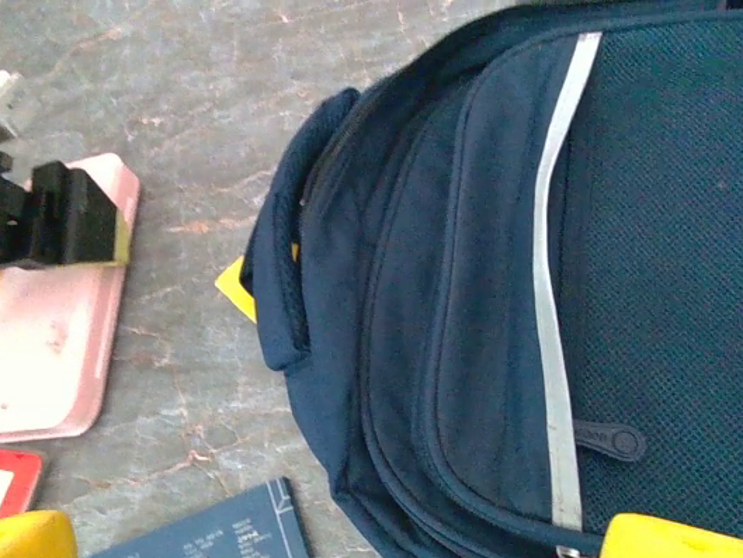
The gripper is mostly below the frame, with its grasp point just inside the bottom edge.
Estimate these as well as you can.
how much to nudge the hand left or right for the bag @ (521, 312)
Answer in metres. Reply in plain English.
Estimate: 0.072 metres right.
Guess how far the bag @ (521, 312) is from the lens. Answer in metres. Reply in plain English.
Roughly 0.217 metres.
